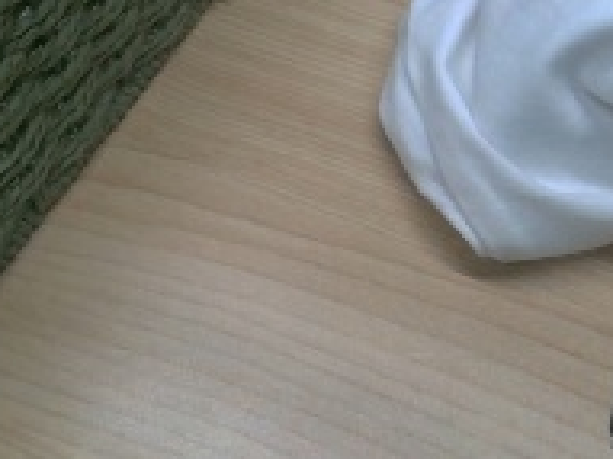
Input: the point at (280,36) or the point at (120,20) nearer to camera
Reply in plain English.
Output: The point at (120,20), I think.
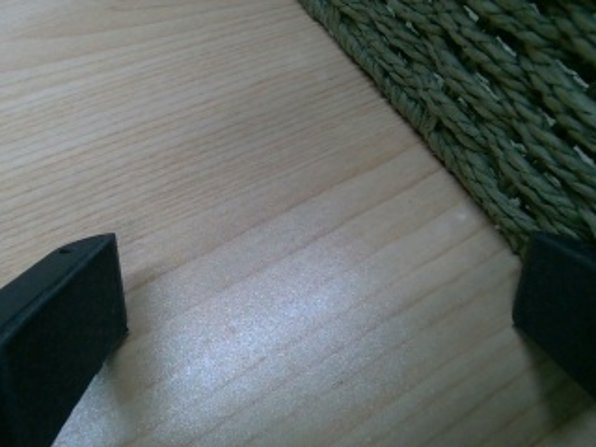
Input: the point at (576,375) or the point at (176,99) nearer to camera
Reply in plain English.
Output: The point at (576,375), I think.
